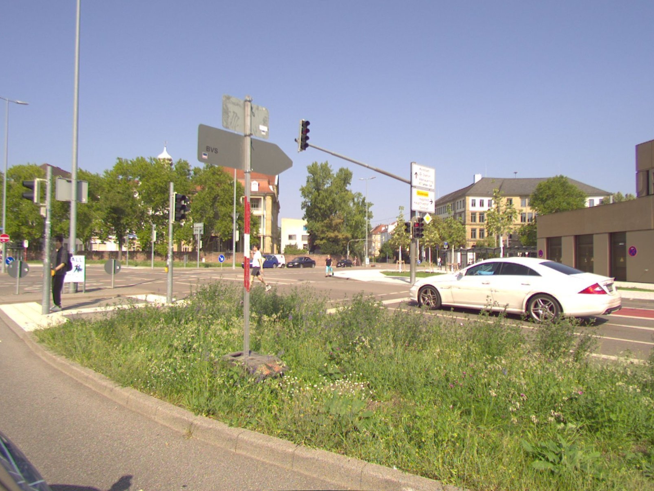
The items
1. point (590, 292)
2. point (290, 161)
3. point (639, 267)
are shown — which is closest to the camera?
point (290, 161)

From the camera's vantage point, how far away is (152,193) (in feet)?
233

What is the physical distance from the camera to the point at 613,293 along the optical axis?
26.6ft

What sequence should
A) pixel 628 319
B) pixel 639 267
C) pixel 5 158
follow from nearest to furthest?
pixel 628 319 → pixel 639 267 → pixel 5 158

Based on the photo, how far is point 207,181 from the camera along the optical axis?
71.7 metres

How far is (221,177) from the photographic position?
7363 centimetres

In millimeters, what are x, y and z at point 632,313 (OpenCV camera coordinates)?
(7562, 1624, 10107)

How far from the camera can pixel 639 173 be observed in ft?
73.8

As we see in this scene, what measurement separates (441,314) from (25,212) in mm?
80811

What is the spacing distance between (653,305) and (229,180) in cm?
6871

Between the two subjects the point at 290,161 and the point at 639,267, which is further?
the point at 639,267

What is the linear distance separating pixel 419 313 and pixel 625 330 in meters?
4.14

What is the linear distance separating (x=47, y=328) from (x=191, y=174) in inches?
2839

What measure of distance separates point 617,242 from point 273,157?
2660 cm

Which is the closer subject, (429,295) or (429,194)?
(429,295)

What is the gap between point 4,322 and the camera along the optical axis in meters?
8.74

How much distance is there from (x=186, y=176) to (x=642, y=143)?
2713 inches

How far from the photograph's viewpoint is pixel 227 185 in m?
77.2

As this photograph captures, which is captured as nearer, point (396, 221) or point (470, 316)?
point (470, 316)

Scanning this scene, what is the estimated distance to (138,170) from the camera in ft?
228

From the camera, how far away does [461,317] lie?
9.60 meters

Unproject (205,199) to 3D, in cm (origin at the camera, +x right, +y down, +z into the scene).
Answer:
(-2081, -768, 6984)

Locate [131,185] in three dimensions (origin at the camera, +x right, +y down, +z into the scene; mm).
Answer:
(-34020, -10107, 70925)
